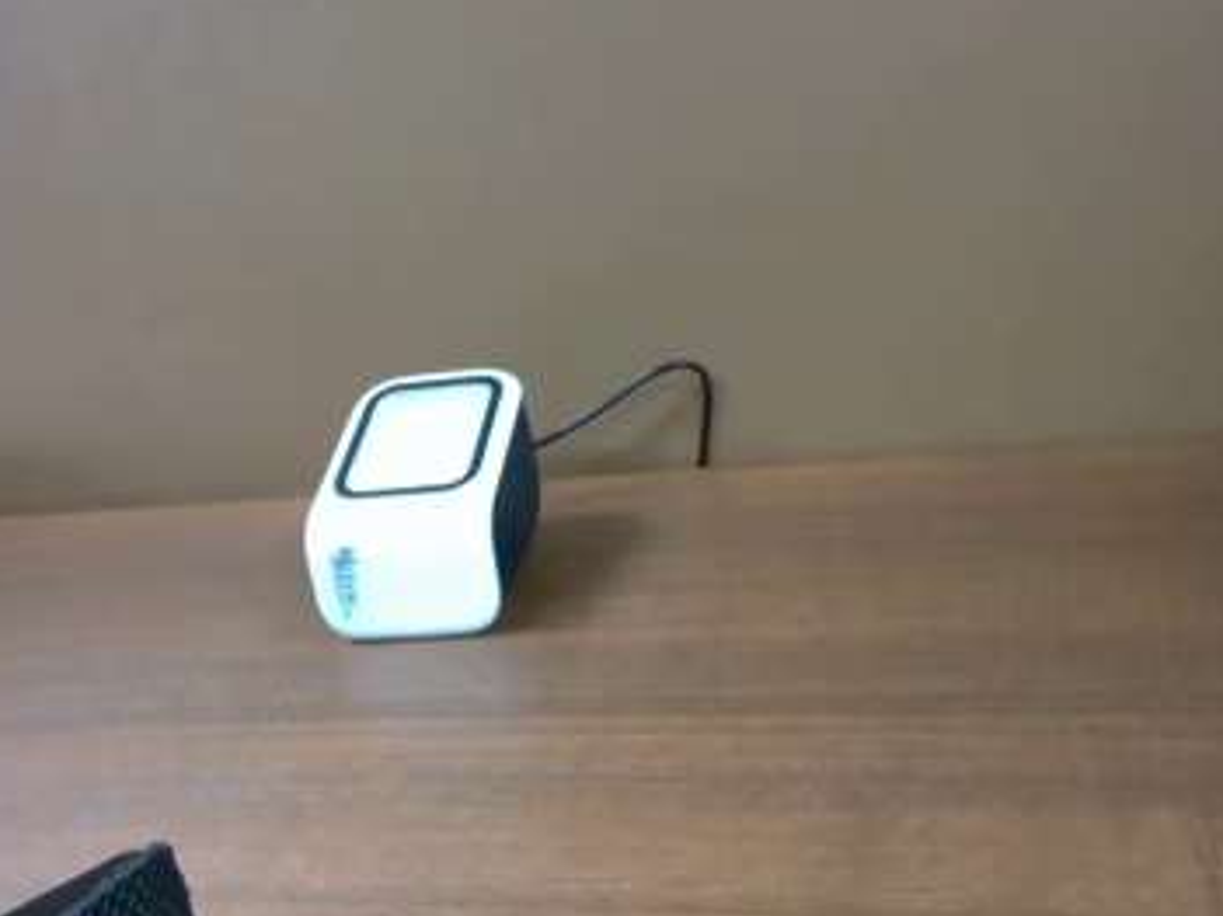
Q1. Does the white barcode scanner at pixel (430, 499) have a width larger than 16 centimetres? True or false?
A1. False

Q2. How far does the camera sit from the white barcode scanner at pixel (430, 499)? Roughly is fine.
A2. 50 centimetres

